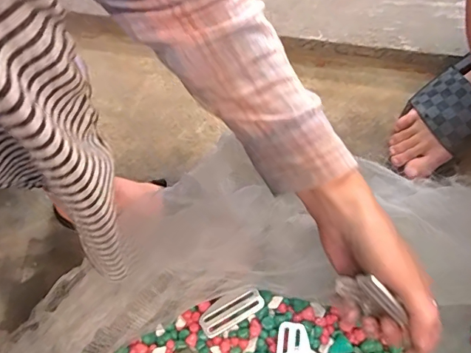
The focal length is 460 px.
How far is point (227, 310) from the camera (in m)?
0.413
